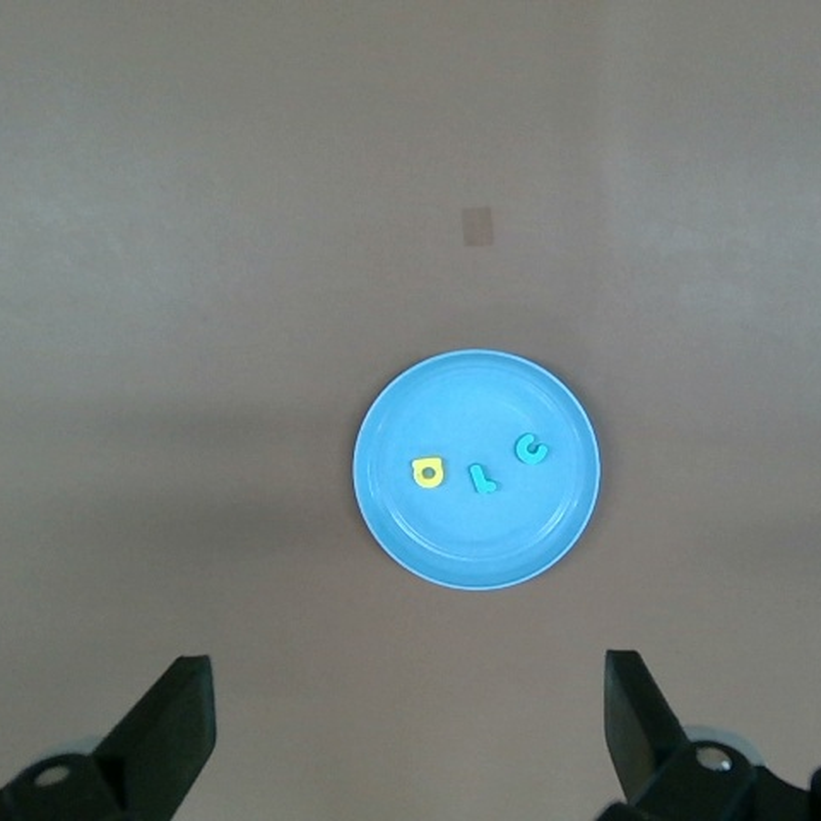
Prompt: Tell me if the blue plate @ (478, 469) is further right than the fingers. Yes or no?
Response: yes

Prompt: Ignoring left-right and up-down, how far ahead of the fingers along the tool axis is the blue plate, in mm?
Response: 385

